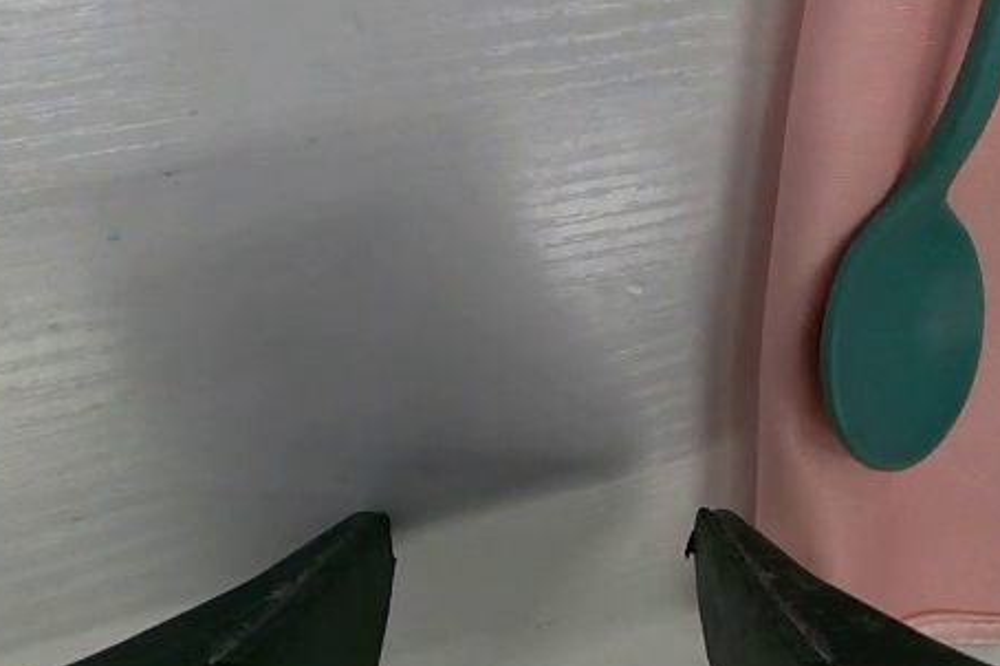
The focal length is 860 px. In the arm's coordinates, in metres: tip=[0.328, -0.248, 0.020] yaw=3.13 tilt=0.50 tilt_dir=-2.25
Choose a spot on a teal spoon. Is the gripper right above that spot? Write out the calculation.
Teal spoon: at (904, 318)
Going straight down, the gripper lands at: (524, 492)
Error right in the image ≈ 0.062 m
Error up in the image ≈ 0.033 m
Image right, in the arm's axes = (cos(yaw), sin(yaw)) = (cos(3.13), sin(3.13)) = (-1.000, 0.012)
Image up, in the arm's axes = (-sin(yaw), cos(yaw)) = (-0.012, -1.000)
Move = error right · image right + error up · image up = 0.062 · (-1.000, 0.012) + 0.033 · (-0.012, -1.000) = (-0.062, -0.032) m
Goal = tip + move = (0.328, -0.248) + (-0.062, -0.032) = (0.266, -0.280) m
Distance to move = √((-0.062)² + (-0.032)²) = 0.070 m
Lined up (within 0.02 m)? 0.070 ≥ 0.02, so no
